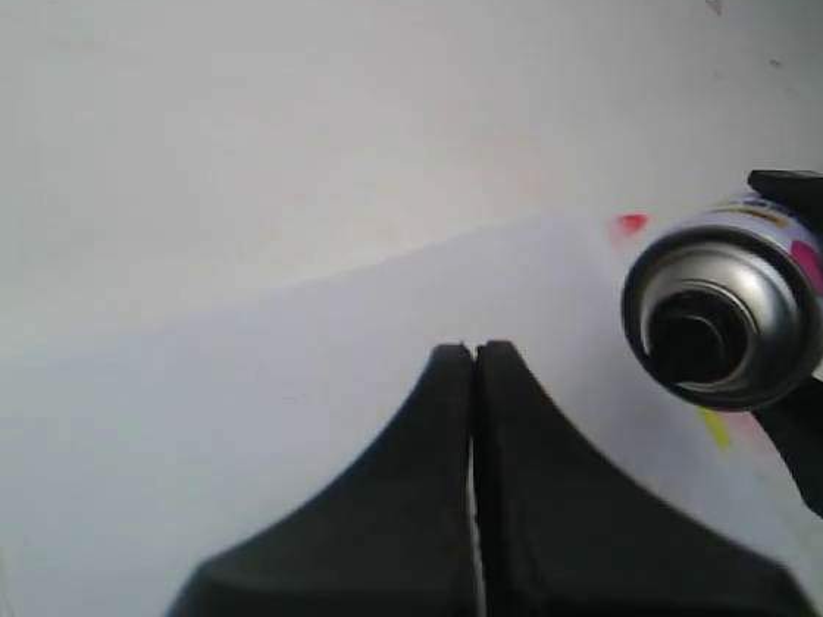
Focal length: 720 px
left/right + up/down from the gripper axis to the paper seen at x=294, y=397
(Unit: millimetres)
Left: 80 millimetres, down: 112 millimetres.

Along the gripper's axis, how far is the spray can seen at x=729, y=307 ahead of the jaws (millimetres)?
96 millimetres.

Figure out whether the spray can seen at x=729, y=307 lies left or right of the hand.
Right.

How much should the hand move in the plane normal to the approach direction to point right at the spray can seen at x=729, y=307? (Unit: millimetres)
Right: 77 millimetres, down: 27 millimetres.

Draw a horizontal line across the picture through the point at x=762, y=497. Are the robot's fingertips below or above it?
Above.

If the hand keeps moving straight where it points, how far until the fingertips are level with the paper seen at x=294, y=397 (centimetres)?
17.9 centimetres.

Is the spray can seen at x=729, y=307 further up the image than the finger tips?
Yes.

